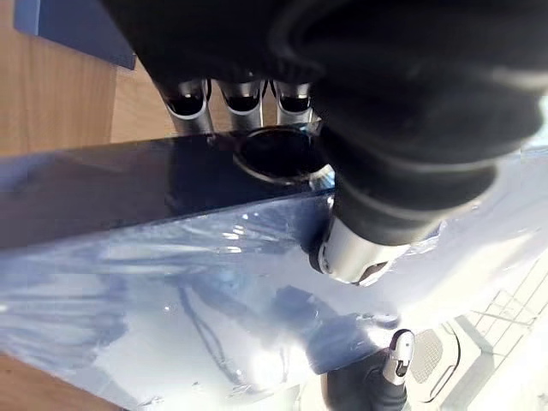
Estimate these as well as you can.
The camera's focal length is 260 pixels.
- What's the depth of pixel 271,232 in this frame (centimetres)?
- 9.0 cm
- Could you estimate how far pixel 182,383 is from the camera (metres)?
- 0.163 m
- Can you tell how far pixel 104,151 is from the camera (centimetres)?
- 9.0 cm
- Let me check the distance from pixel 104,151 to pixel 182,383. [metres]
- 0.147 m
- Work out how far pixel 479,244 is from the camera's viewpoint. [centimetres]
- 15.2 cm
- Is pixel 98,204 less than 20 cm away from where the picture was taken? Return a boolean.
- true
